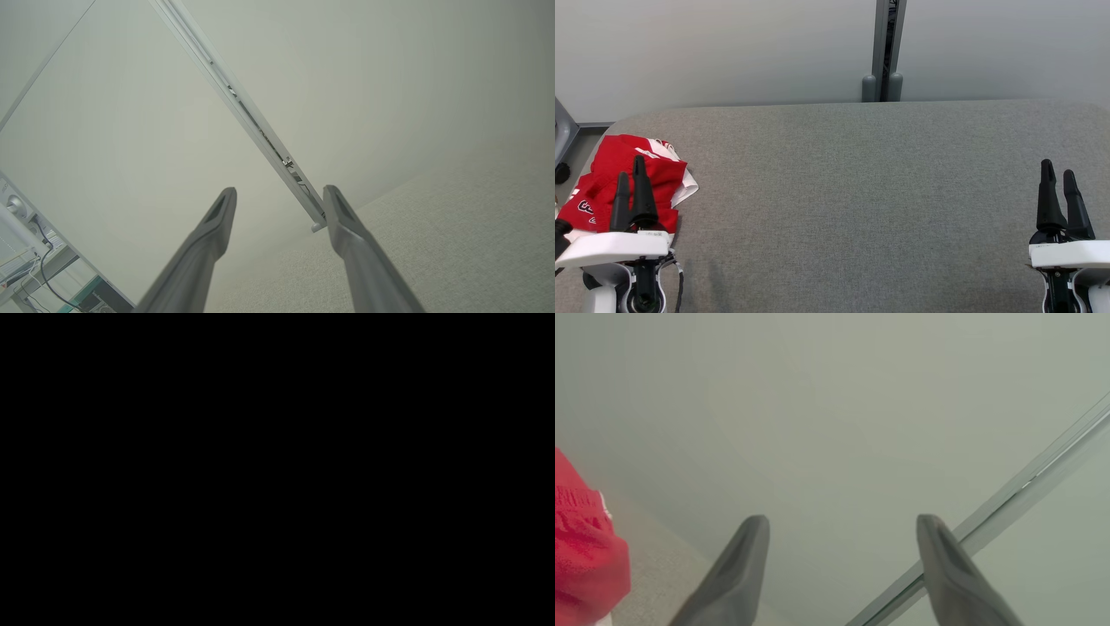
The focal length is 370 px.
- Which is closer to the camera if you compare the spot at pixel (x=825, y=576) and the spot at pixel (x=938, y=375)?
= spot at pixel (x=938, y=375)
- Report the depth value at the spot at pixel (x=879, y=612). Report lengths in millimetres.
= 775
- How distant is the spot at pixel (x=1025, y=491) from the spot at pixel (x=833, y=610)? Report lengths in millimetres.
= 448
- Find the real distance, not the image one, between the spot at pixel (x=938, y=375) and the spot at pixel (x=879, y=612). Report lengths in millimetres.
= 488
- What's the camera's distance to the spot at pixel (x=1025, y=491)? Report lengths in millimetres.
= 701
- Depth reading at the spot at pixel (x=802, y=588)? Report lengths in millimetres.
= 755
